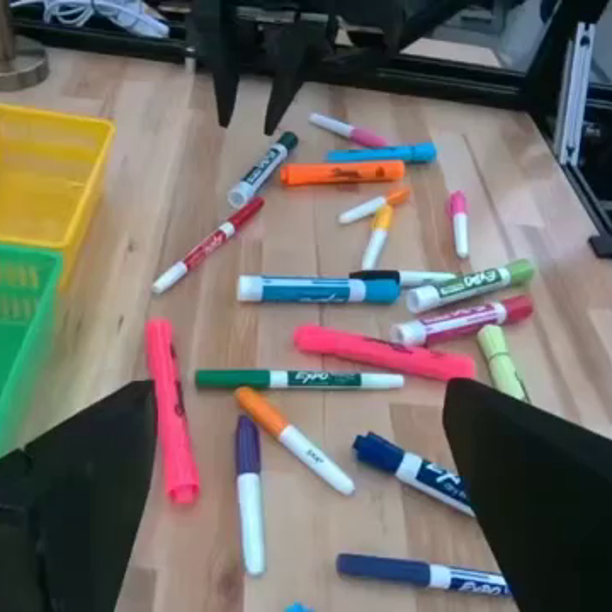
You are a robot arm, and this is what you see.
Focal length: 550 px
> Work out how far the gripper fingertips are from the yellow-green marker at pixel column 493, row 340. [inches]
Approx. 12.5 inches
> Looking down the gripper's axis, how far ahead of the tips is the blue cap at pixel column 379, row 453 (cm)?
Approx. 17.4 centimetres
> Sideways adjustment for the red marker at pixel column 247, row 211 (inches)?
Left by 0.8 inches
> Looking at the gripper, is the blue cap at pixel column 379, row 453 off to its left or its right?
Right
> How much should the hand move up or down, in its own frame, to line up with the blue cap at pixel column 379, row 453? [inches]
Down by 5.1 inches
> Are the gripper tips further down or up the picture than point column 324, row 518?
Up
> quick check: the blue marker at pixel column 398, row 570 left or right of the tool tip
Right
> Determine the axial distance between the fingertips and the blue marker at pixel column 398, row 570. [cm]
Approx. 12.0 centimetres
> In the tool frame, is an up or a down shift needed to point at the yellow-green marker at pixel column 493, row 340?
Down
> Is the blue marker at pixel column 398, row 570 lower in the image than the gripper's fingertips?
Yes
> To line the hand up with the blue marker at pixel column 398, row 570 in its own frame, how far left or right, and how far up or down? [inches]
Right by 2.4 inches; down by 6.4 inches
